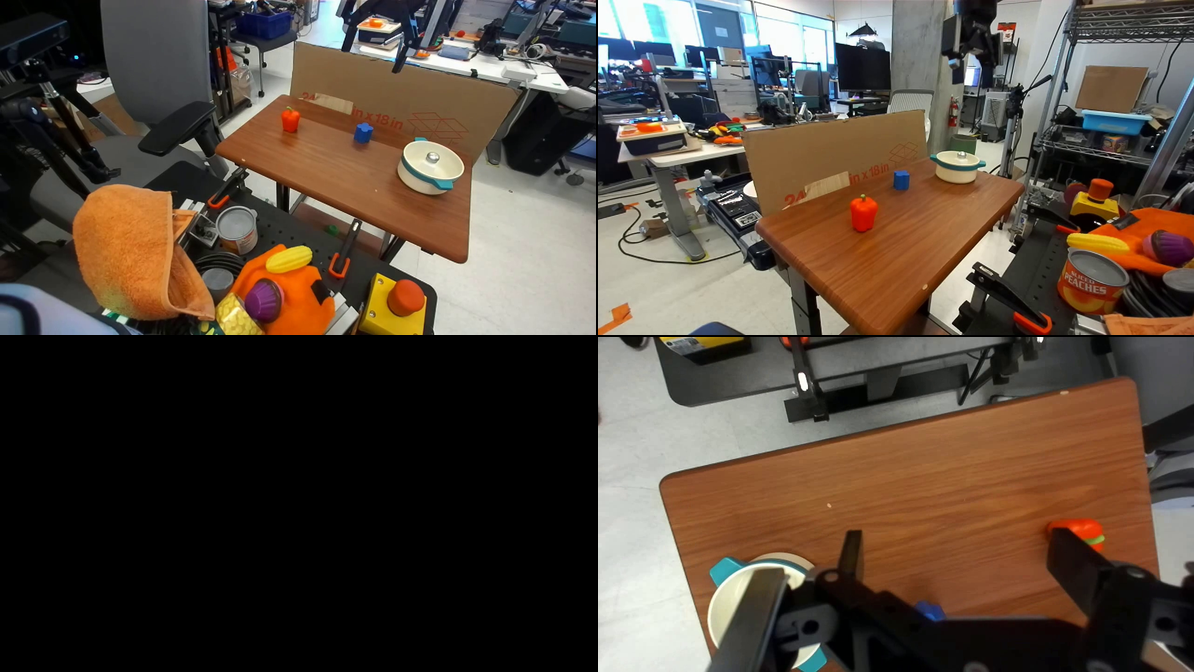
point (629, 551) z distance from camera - 1138 mm
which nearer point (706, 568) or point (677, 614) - point (706, 568)
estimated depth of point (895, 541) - 436 mm
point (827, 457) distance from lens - 418 mm
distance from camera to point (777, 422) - 1127 mm
